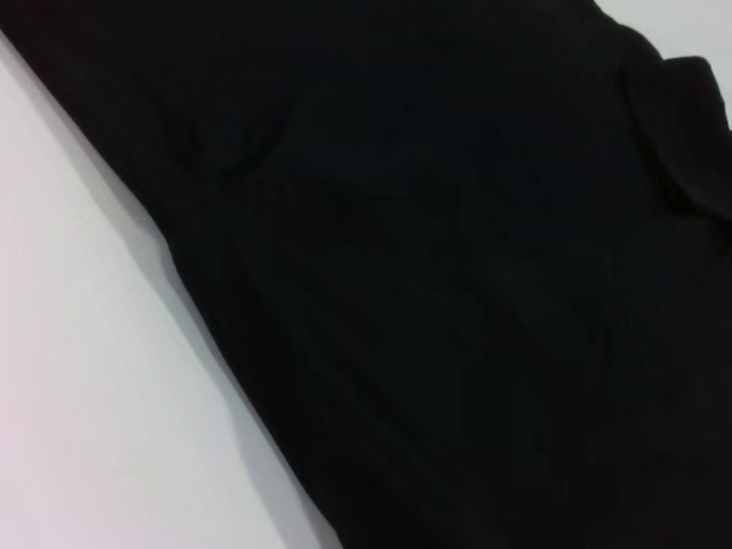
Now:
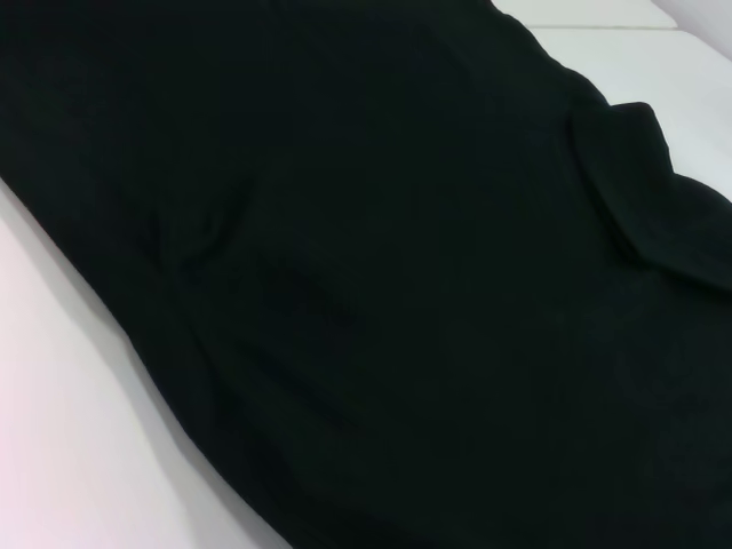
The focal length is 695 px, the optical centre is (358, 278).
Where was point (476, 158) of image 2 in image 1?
[525, 104]
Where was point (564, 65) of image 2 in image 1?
[618, 22]
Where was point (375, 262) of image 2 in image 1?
[421, 197]
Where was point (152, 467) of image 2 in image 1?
[197, 373]
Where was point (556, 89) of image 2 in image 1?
[609, 43]
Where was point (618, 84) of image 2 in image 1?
[673, 43]
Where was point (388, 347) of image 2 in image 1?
[432, 277]
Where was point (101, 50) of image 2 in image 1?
out of view
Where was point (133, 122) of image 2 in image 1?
[180, 52]
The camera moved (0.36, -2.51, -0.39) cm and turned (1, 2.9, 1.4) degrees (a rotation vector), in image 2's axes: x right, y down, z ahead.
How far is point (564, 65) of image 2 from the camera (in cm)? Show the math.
Match in image 1: (618, 22)
Lens distortion: small
Without the rotation = (618, 22) rotated by (-1, -2.9, -1.4) degrees = (571, 34)
Disparity in y = 34 − 65 = -31 px
Pixels from centre = 34 − 278 = -244 px
Depth = (focal length × move down − pixels from centre × move ahead) / disparity = (695 × (-2.51) − (-244) × (-0.39)) / (-31) = (-1744.45 − 95.16) / (-31) = -1839.61 / (-31) = 59.3 cm
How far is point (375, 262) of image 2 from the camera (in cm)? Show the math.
Match in image 1: (421, 197)
Lens distortion: small
Without the rotation = (421, 197) rotated by (-1, -2.9, -1.4) degrees = (384, 208)
Disparity in y = 208 − 262 = -54 px
Pixels from centre = 208 − 278 = -70 px
Depth = (focal length × move down − pixels from centre × move ahead) / disparity = (695 × (-2.51) − (-70) × (-0.39)) / (-54) = (-1744.45 − 27.3) / (-54) = -1771.75 / (-54) = 32.8 cm
